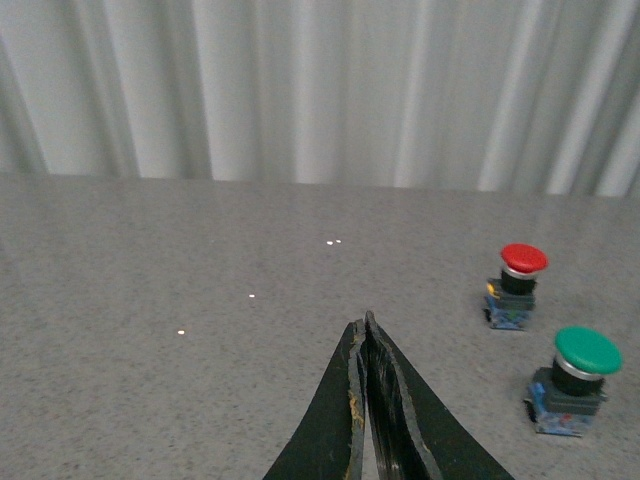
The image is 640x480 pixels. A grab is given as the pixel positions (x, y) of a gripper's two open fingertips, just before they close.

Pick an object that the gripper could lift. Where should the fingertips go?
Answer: [[481, 273], [552, 293]]

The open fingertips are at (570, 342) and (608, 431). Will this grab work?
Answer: Yes

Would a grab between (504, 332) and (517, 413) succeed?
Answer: No

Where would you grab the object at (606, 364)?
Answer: [[527, 356], [627, 404]]

